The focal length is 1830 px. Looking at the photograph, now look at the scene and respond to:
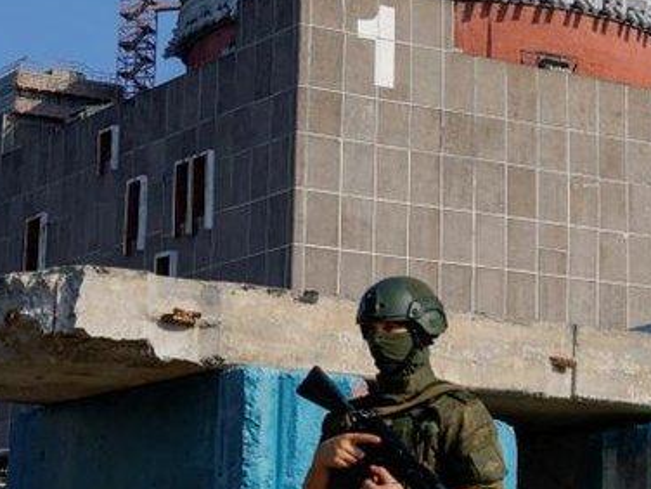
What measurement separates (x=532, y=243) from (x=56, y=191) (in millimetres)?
15105

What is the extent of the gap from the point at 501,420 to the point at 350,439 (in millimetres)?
1817

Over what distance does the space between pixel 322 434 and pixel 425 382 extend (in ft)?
0.98

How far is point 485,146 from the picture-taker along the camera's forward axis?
1814 inches

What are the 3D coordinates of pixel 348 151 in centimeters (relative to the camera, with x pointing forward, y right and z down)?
(4439, 57, -225)

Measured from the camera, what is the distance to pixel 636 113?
4830cm

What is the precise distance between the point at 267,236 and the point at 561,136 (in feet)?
27.7

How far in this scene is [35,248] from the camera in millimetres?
54760

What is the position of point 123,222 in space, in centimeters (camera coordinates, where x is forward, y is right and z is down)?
(5010, -543, -60)

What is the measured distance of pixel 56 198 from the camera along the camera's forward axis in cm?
5392

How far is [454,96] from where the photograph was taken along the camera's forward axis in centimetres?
4579

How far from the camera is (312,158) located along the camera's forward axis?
43.7 meters

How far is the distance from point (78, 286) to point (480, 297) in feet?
133

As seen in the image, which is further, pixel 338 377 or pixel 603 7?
pixel 603 7

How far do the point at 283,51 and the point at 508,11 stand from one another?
667cm

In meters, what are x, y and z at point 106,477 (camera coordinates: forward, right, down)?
(5.80, -0.68, 0.72)

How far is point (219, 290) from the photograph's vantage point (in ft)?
17.4

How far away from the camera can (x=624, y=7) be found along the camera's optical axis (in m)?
49.1

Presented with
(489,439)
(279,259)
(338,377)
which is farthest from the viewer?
(279,259)

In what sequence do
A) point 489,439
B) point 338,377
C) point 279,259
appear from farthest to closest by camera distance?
1. point 279,259
2. point 338,377
3. point 489,439

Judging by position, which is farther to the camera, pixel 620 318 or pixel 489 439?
pixel 620 318

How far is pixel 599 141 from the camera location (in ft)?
156

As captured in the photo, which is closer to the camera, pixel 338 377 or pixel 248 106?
pixel 338 377
